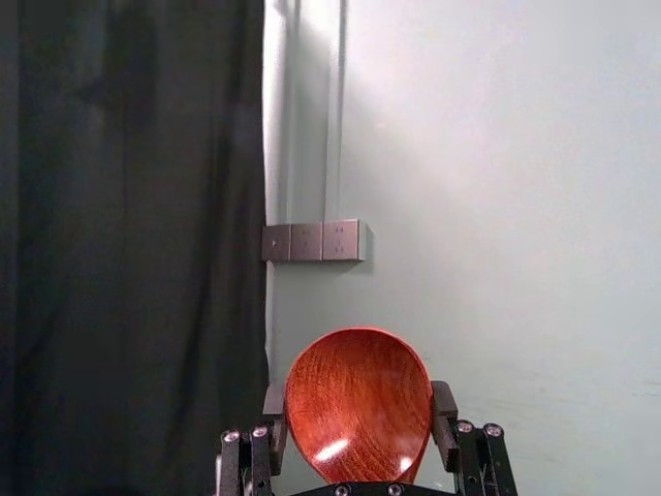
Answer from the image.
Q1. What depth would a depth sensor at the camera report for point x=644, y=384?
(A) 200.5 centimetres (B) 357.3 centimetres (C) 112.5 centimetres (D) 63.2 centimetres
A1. (D) 63.2 centimetres

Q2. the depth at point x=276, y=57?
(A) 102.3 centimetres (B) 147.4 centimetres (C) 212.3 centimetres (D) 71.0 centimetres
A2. (A) 102.3 centimetres

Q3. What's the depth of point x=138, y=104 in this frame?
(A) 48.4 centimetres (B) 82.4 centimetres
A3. (B) 82.4 centimetres

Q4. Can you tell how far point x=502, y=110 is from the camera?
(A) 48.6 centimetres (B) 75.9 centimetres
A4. (B) 75.9 centimetres

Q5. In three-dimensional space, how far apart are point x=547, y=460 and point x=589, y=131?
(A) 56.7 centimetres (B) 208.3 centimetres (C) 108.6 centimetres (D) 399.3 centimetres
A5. (A) 56.7 centimetres

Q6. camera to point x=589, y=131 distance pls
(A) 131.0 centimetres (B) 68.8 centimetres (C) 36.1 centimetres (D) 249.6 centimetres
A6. (B) 68.8 centimetres

